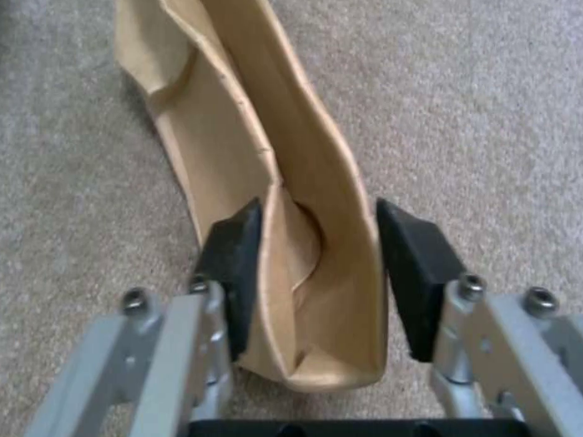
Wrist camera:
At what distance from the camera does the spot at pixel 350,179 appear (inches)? 5 inches
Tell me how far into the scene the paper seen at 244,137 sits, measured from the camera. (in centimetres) 14 centimetres
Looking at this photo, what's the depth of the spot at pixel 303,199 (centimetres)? 15 centimetres
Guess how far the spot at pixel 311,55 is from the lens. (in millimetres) 229 millimetres
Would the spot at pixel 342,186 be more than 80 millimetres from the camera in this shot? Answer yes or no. yes
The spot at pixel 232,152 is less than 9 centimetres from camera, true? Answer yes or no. no
